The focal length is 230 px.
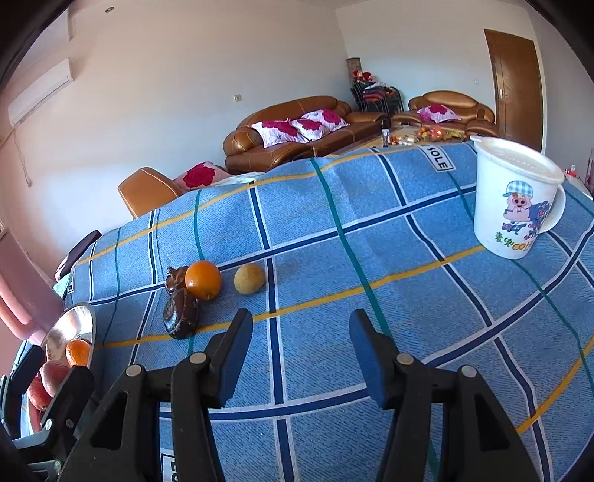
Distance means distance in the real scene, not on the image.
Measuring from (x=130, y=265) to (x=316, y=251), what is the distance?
0.259 meters

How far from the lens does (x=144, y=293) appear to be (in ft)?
0.793

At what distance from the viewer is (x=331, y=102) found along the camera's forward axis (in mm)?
2796

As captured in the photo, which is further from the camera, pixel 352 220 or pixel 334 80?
pixel 334 80

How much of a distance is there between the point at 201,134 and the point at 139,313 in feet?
8.191

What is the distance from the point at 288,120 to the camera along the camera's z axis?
7.289 ft

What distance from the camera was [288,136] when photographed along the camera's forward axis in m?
2.057

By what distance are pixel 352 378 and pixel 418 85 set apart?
4213 millimetres

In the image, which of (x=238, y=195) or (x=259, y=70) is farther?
(x=259, y=70)

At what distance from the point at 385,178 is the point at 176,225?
0.847ft

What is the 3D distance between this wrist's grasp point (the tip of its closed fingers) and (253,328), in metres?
0.063

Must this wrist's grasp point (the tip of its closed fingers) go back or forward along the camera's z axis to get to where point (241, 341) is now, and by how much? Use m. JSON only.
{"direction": "back", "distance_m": 0.032}

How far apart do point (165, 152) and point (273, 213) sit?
2367 millimetres

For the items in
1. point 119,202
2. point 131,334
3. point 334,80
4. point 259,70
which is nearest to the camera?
point 131,334

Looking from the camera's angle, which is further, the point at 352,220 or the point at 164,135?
the point at 164,135

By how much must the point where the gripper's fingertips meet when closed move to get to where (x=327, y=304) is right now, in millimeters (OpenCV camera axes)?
(21, 2, 47)

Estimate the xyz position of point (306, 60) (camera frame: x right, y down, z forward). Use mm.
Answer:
(107, -2973, 2529)

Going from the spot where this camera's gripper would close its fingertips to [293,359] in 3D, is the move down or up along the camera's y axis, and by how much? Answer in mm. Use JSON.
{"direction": "down", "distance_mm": 36}

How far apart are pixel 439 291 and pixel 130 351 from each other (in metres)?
0.302

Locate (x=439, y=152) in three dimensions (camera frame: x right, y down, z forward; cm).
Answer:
(18.2, -13.3, 23.3)

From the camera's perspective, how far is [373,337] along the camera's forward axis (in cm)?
8.8

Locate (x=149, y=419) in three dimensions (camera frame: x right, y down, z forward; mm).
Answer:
(-49, 53, 47)

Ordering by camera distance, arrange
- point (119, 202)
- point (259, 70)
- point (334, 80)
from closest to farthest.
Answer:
point (119, 202) → point (259, 70) → point (334, 80)

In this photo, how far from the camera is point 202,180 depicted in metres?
1.666

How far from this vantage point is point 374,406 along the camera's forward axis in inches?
4.23

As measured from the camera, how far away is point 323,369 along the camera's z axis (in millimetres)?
136

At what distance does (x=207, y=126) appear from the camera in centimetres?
209.1
